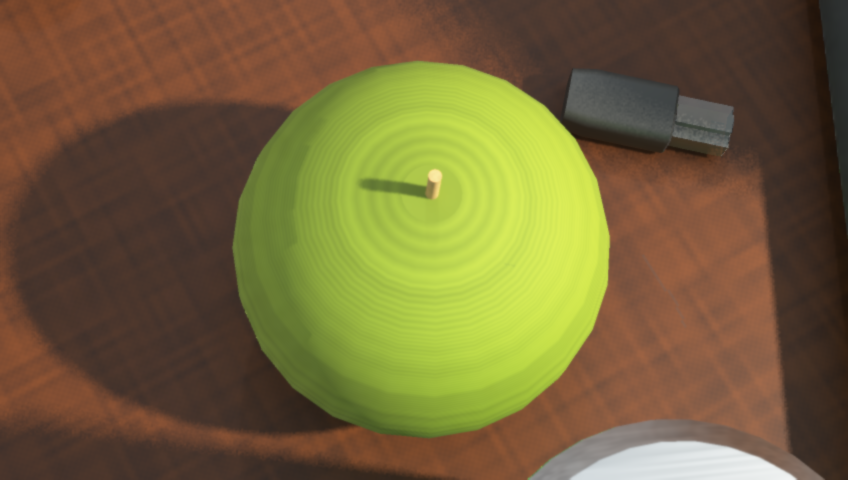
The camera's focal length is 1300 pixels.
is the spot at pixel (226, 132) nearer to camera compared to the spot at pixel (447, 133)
No
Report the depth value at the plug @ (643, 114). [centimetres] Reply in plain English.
The picture puts the plug @ (643, 114) at a depth of 33.2 cm.
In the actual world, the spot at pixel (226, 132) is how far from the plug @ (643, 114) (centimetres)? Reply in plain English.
The 3D distance between the spot at pixel (226, 132) and the plug @ (643, 114) comes to 10.7 cm.
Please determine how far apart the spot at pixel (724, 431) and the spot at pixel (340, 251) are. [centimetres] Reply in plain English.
The actual distance between the spot at pixel (724, 431) and the spot at pixel (340, 251) is close to 8.7 cm.
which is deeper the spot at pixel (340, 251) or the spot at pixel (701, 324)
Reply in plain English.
Between the spot at pixel (340, 251) and the spot at pixel (701, 324), the one lying at greater depth is the spot at pixel (701, 324).
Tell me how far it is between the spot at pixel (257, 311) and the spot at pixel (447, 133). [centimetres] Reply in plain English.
The spot at pixel (447, 133) lies at a distance from the spot at pixel (257, 311) of about 5.5 cm.
